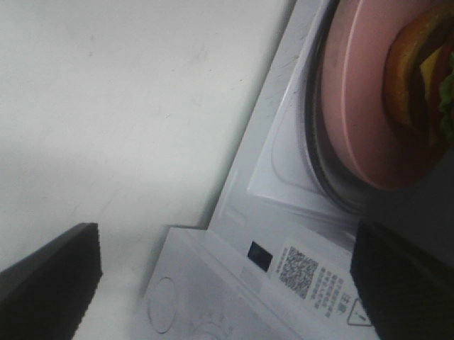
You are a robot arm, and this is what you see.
Operator: Measured only along the gripper's pointing direction, how far away from the fingertips is the plate near (x=355, y=107)?
Robot: roughly 19.3 centimeters
Operator: Relative to my gripper, is the plate near (x=355, y=107) on the left or the right?
Robot: right
Operator: Shift the hand to face the burger near (x=422, y=77): how much over and up or down?
Robot: right: 16.3 centimeters, up: 2.8 centimeters
Operator: Suppose you drive the end effector forward by 9.3 centimeters. Would you still come up short of the burger near (x=422, y=77)? Return a boolean.
Robot: true
